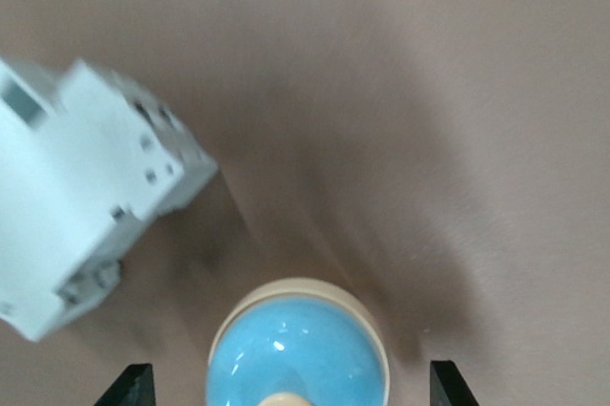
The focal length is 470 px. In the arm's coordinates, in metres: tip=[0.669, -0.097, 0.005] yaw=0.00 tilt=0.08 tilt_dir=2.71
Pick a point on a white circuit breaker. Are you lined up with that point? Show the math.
White circuit breaker: at (50, 191)
Where the gripper would land: (292, 370)
Offset right in the picture ~ -0.067 m
Offset up in the picture ~ 0.065 m
Picture right, in the arm's axes = (cos(yaw), sin(yaw)) = (cos(0.00), sin(0.00)) = (1.000, 0.000)
Picture up, in the arm's axes = (-sin(yaw), cos(yaw)) = (0.000, 1.000)
Move = offset right * picture right + offset up * picture up = -0.067 * (1.000, 0.000) + 0.065 * (0.000, 1.000) = (-0.067, 0.065) m
Goal = tip + move = (0.669, -0.097) + (-0.067, 0.065) = (0.602, -0.032) m
Length of the move = sqrt((-0.067)**2 + 0.065**2) = 0.093 m
Lined up (within 0.02 m)? 0.093 >= 0.02, so no
